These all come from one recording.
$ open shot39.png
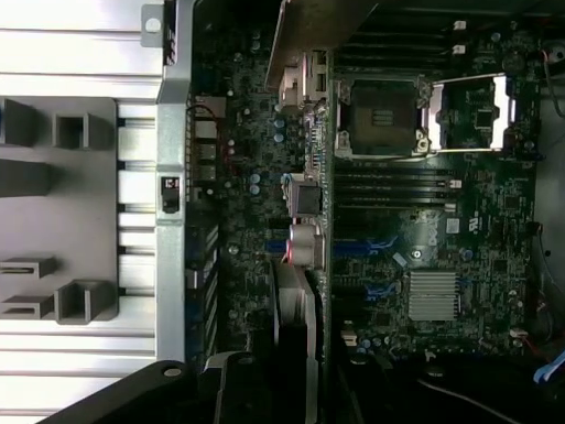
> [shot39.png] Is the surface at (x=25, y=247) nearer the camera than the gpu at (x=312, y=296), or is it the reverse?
the gpu at (x=312, y=296)
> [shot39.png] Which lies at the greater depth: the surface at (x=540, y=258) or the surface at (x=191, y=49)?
the surface at (x=540, y=258)
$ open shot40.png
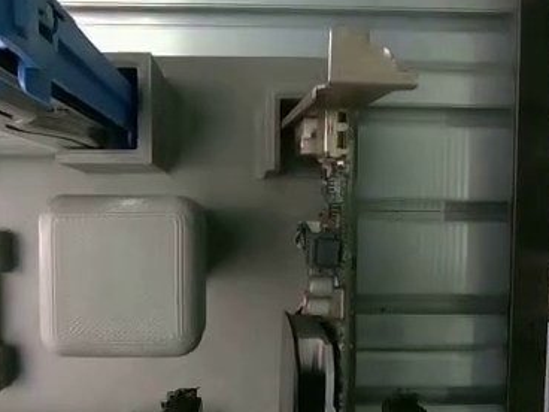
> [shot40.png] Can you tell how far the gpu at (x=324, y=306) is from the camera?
about 173 millimetres
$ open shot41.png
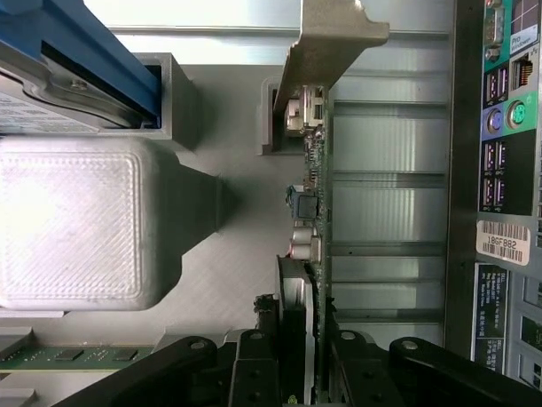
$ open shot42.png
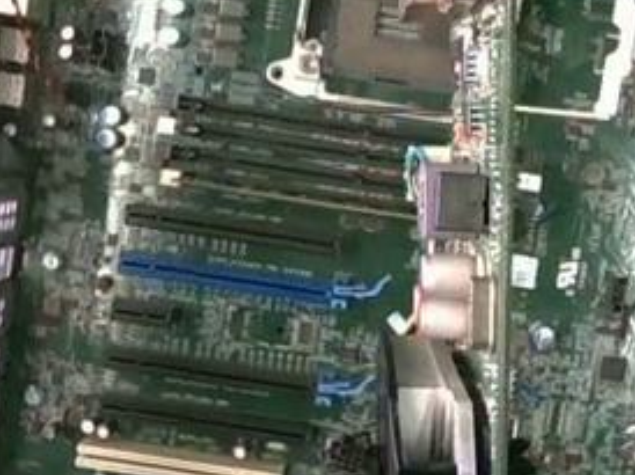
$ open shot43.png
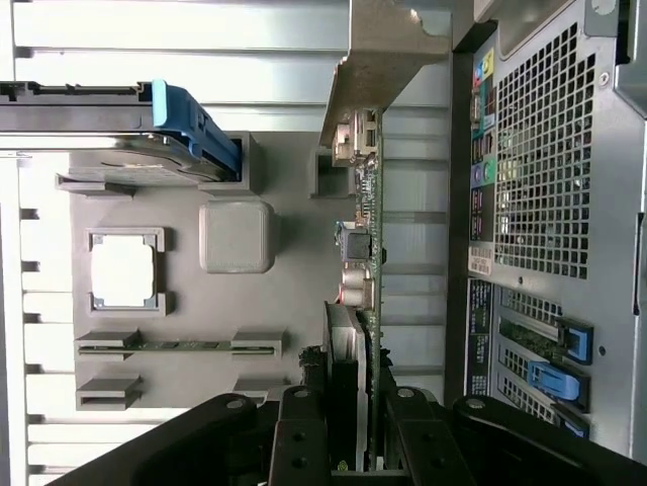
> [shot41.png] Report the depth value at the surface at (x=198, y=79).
about 193 millimetres
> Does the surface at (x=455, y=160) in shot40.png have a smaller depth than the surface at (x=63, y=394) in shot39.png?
yes
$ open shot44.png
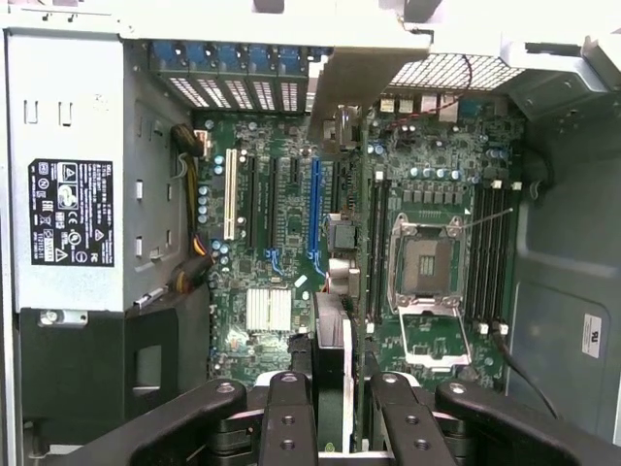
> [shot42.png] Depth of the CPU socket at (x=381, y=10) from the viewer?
about 376 millimetres
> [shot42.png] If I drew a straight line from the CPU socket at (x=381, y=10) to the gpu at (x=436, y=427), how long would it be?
about 278 millimetres
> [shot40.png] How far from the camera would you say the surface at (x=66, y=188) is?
about 239 millimetres
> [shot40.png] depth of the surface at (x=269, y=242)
about 243 millimetres
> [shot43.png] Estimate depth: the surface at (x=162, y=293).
about 292 millimetres
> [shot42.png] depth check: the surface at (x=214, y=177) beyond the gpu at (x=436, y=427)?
yes
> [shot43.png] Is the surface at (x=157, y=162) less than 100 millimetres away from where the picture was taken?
no
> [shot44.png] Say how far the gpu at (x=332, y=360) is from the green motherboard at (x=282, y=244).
about 271 millimetres
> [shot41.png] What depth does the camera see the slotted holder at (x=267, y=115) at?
about 154 millimetres
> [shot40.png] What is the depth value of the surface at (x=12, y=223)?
about 238 millimetres
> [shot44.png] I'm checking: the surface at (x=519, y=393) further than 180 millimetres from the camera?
yes
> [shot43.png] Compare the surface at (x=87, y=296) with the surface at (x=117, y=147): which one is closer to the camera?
the surface at (x=117, y=147)
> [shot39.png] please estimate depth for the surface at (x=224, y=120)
about 378 millimetres
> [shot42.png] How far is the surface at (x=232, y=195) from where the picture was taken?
about 385 millimetres
